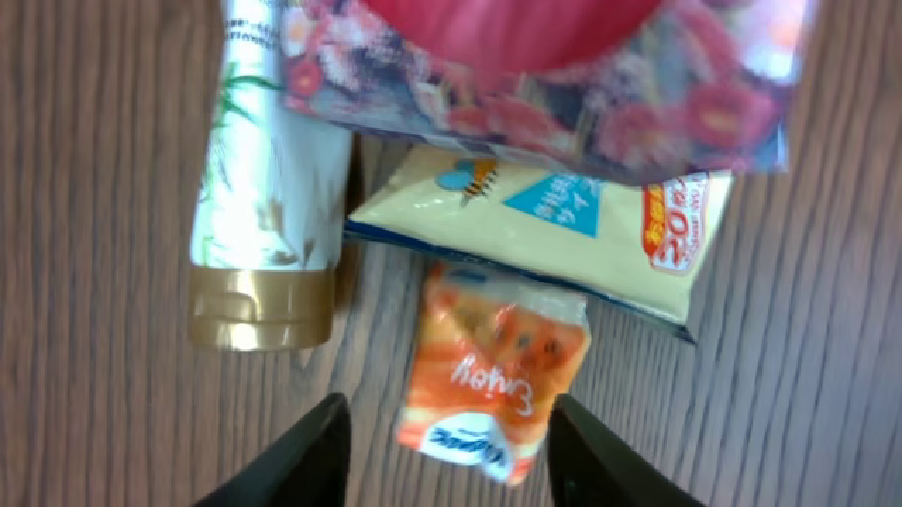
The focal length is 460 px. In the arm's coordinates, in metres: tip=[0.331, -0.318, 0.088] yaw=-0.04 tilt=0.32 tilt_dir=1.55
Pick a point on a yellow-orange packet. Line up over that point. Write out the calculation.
Yellow-orange packet: pixel (502, 337)
Going straight down, the gripper lands at: (448, 332)
Gap right in the image ≈ 0.018 m
Gap up in the image ≈ -0.001 m
Image right, in the arm's axes = (cos(yaw), sin(yaw)) = (cos(-0.04), sin(-0.04)) = (0.999, -0.040)
Image up, in the arm's axes = (-sin(yaw), cos(yaw)) = (0.040, 0.999)
Move = gap right · image right + gap up · image up = 0.018 · (0.999, -0.040) + (-0.001) · (0.040, 0.999) = (0.018, -0.002) m
Goal = tip + move = (0.331, -0.318) + (0.018, -0.002) = (0.349, -0.320) m
Length of the move = √(0.018² + (-0.002)²) = 0.018 m
Lined up already (within 0.02 m)? 0.018 < 0.02, so yes
